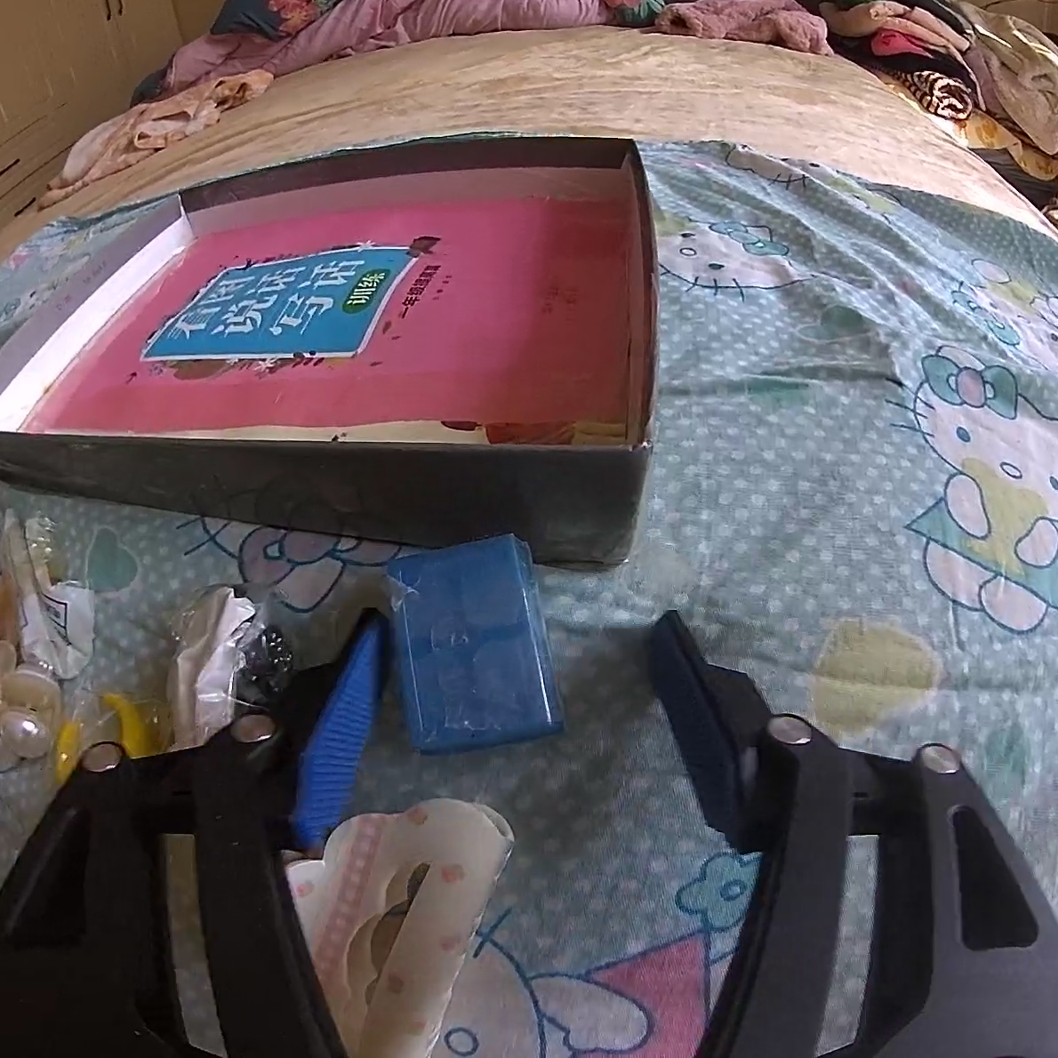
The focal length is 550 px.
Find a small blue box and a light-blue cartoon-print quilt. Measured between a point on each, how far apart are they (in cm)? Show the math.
Small blue box: at (473, 650), depth ≈ 10.2 cm
Light-blue cartoon-print quilt: at (942, 490), depth ≈ 12.9 cm
Difference across the image ≈ 14.0 cm
Depth difference = 12.9 - 10.2 = 2.7 cm
Straight-line distance = √(difference across the image² + depth difference²) = √(14.0² + 2.7²) = 14.3 cm
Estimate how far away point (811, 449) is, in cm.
14.4
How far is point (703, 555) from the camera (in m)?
0.131
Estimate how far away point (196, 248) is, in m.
0.286
